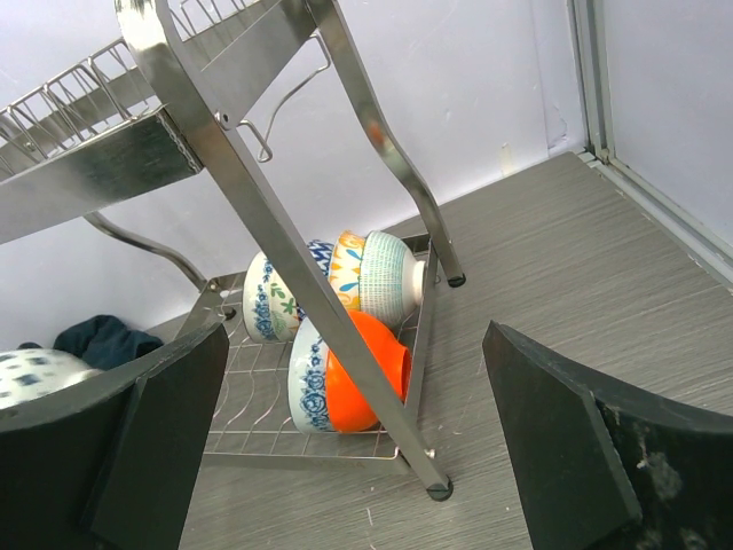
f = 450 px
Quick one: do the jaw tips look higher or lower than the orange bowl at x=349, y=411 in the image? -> higher
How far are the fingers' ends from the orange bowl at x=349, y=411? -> 23.9 cm
